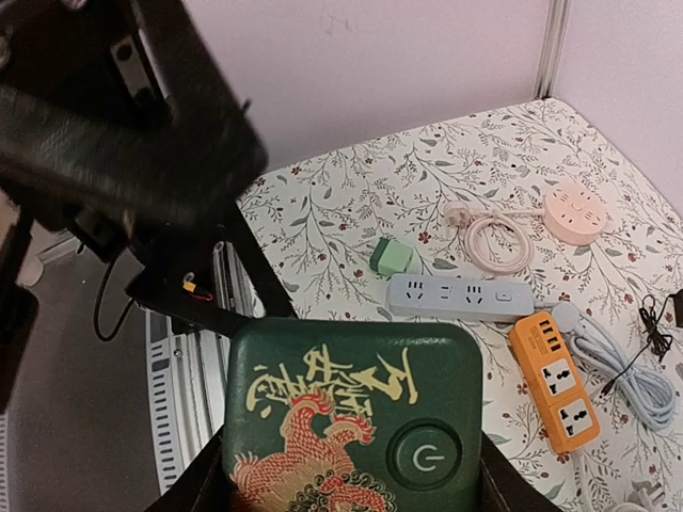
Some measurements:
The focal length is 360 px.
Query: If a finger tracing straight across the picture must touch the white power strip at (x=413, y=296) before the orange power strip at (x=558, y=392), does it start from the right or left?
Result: left
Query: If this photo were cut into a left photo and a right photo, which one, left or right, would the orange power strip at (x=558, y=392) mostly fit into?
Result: right
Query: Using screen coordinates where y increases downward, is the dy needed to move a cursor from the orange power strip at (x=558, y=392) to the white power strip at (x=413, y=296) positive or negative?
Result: negative
